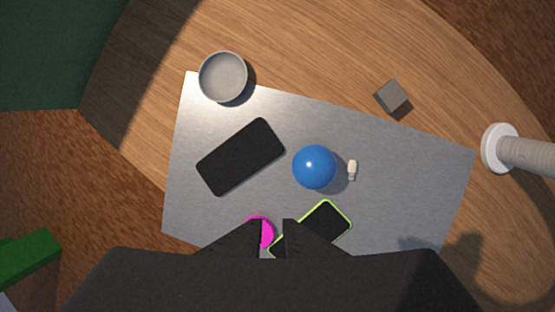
Estimate the distance from the fingertips to the block.
A. 0.295 metres
B. 0.187 metres
C. 0.465 metres
D. 0.733 metres
-> A
Tell me which way, left or right, the TCP should go for the bowl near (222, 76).
A. left
B. right
-> A
Which direction and how far sideways to align the fingertips with the ball?
A. right: 0.054 metres
B. left: 0.054 metres
-> A
What distance lies between the phone near (320, 223) and the tips of the gripper?
A. 0.304 metres
B. 0.095 metres
C. 0.170 metres
D. 0.053 metres
-> A
What's the horizontal offset of the plug from the tool tip in this view?
A. left: 0.120 metres
B. right: 0.120 metres
-> B
Is the surface at (303, 183) inside 0.5 metres of the manipulator's finger tips?
A. No
B. Yes
-> B
How far in front of the tool tip does the plug sit along the tool axis, ignoring sideways offset?
A. 0.172 metres
B. 0.255 metres
-> B
